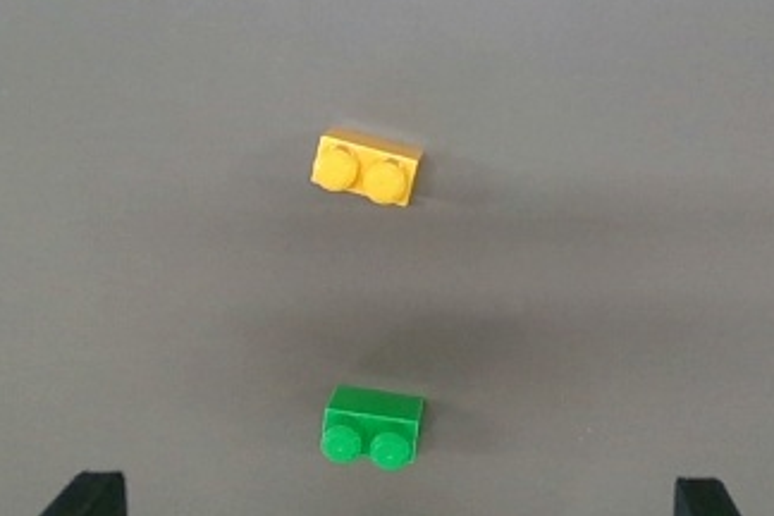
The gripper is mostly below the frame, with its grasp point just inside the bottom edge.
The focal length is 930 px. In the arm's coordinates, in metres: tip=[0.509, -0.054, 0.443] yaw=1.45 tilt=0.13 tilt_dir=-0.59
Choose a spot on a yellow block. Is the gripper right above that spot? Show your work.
Yellow block: pixel (364, 166)
Where the gripper would land: (488, 100)
Offset right in the image ≈ -0.076 m
Offset up in the image ≈ -0.033 m
Image right, in the arm's axes = (cos(yaw), sin(yaw)) = (cos(1.45), sin(1.45)) = (0.121, 0.993)
Image up, in the arm's axes = (-sin(yaw), cos(yaw)) = (-0.993, 0.121)
Move = offset right × image right + offset up × image up = -0.076 × (0.121, 0.993) + (-0.033) × (-0.993, 0.121) = (0.024, -0.079) m
New position = tip + move = (0.509, -0.054) + (0.024, -0.079) = (0.533, -0.133) m
Distance to move = √(0.024² + (-0.079)²) = 0.083 m
Lined up (within 0.02 m)? 0.083 ≥ 0.02, so no
